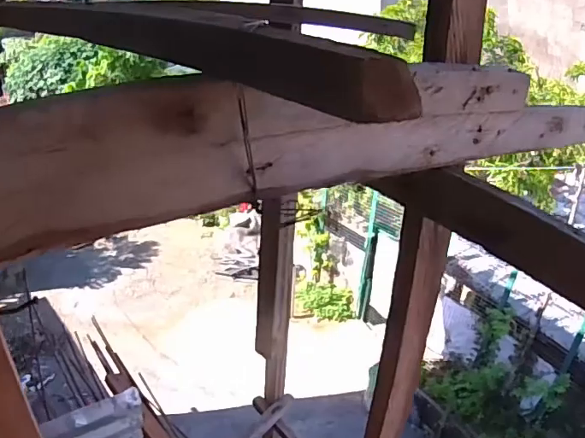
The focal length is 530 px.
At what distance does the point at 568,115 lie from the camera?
77.1 cm

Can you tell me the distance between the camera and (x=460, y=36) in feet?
1.952

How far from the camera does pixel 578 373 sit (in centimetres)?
481.2

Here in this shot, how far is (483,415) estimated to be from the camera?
5.409 m

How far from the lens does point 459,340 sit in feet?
21.036

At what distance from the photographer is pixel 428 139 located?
57.8 cm

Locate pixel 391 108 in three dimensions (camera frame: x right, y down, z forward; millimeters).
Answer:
(63, -72, 327)

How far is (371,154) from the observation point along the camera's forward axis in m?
0.531

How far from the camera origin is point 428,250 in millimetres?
716

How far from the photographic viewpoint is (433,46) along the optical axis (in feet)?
1.937
